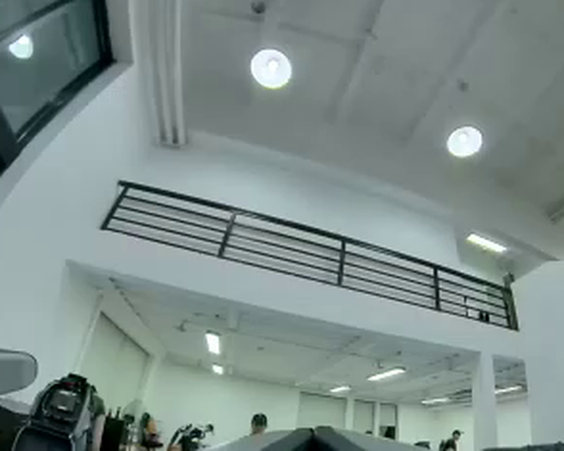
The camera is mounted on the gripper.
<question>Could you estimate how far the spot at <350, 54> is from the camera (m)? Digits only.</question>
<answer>4.757</answer>
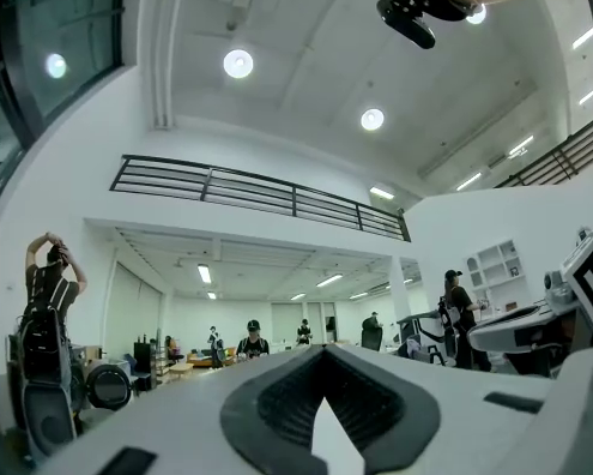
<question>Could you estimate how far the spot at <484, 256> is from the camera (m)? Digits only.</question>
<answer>2.475</answer>
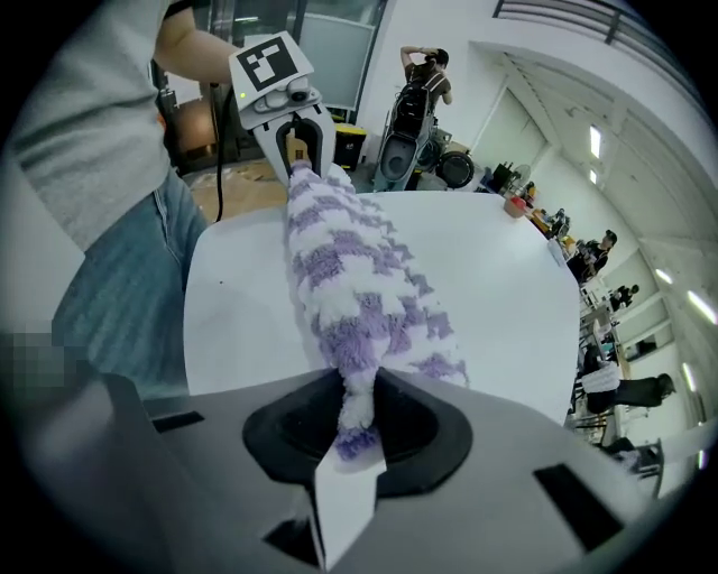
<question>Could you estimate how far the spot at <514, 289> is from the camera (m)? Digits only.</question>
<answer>0.268</answer>
